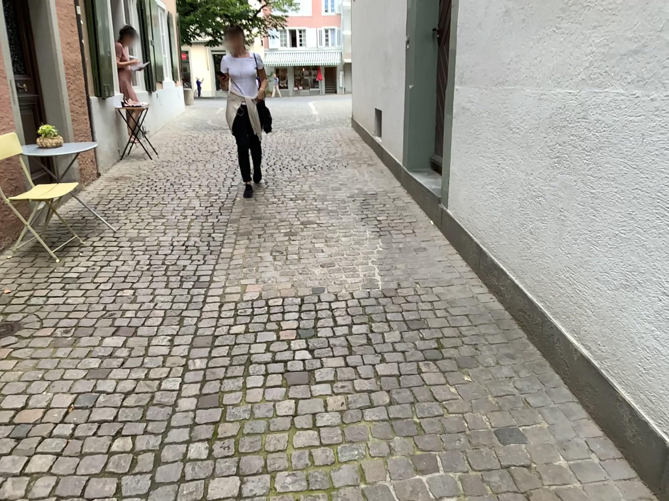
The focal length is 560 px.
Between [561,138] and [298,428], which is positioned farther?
[561,138]

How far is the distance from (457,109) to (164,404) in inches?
105

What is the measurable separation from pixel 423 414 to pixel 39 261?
292cm

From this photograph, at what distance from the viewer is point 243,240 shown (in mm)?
4383

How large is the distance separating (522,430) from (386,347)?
2.66 feet

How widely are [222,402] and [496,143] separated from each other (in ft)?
6.42

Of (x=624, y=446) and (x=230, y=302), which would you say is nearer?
(x=624, y=446)

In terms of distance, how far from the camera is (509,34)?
284cm

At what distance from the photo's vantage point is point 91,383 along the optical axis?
2.47 meters

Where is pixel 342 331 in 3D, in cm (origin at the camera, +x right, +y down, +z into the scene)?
(7, 42, 288)

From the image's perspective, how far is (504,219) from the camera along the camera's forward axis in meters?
2.95

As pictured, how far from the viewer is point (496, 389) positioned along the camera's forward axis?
233 cm

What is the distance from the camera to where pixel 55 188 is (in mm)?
3824

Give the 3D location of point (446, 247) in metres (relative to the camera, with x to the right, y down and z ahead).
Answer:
(0.86, -0.02, 4.05)

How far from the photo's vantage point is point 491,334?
2785 millimetres

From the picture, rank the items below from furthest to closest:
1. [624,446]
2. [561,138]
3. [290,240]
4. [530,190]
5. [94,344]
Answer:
[290,240] > [94,344] > [530,190] > [561,138] > [624,446]

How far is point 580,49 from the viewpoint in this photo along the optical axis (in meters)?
2.14

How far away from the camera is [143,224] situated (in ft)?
15.5

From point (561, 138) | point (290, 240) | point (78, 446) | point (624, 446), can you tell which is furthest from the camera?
point (290, 240)

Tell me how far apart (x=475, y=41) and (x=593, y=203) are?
1.73 metres

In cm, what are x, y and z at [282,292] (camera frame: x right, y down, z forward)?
(-29, 25, 341)

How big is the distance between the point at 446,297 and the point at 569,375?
3.49 ft
